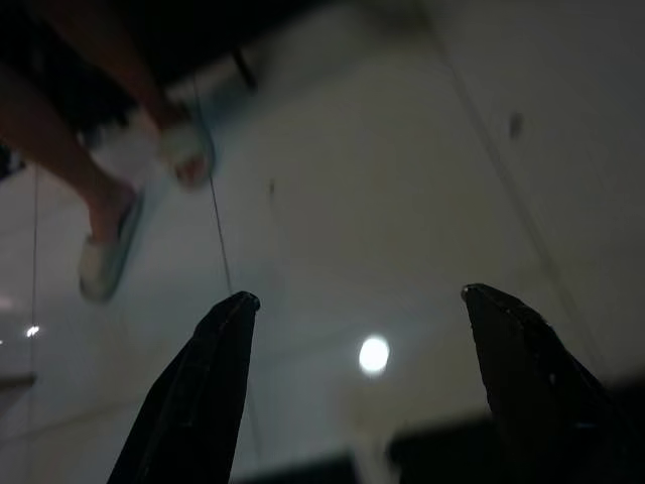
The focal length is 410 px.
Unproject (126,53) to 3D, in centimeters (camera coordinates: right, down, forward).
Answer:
(-41.8, -38.9, 85.1)

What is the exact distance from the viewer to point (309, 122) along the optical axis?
926mm

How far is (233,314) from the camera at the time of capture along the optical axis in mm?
92

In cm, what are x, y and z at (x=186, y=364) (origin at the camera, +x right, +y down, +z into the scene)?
(-2.7, 2.4, 7.9)

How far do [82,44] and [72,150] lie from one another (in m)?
0.219

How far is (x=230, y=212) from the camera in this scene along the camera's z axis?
93.3 cm

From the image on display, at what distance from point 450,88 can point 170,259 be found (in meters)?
0.728

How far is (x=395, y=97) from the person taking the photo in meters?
0.886

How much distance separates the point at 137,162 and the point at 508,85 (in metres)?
0.913

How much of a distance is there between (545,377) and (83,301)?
1152 millimetres

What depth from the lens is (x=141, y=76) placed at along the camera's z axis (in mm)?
866

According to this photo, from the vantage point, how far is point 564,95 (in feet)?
2.804

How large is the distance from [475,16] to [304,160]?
1.582ft

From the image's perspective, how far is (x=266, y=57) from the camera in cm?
101.5

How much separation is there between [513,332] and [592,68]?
1.003 metres

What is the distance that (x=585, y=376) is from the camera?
0.075m

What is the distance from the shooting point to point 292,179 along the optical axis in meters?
0.902

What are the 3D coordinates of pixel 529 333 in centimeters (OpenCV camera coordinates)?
(4.0, 1.8, 8.3)
